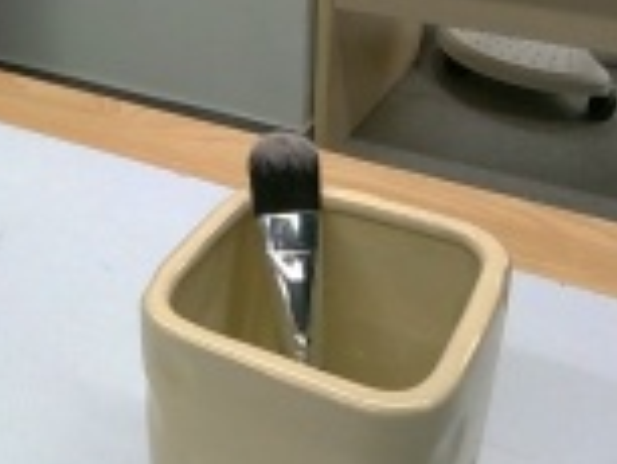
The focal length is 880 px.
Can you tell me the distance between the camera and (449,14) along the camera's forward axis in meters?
1.483

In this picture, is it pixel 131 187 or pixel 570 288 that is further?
pixel 131 187

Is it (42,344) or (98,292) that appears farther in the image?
(98,292)

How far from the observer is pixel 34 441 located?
1.039ft

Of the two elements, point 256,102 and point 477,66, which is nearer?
point 256,102

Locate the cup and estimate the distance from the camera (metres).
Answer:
[328,441], 0.202 metres

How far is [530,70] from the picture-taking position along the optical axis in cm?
186.9

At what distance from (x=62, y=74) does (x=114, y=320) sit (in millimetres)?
1601

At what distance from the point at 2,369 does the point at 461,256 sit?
0.197 m

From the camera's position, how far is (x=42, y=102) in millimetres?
589

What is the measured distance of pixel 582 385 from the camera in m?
0.359

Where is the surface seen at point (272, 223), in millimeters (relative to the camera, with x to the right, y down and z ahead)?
(-11, -3, 256)

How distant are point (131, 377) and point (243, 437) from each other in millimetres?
144

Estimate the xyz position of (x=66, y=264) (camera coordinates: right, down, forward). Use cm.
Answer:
(-11.5, 1.6, 40.7)

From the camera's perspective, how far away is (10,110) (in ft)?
1.901

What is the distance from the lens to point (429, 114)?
1.901 metres

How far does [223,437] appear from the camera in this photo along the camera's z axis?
8.54 inches

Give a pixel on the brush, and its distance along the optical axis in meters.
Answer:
[288, 219], 0.256 meters

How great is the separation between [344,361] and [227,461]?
0.249 ft
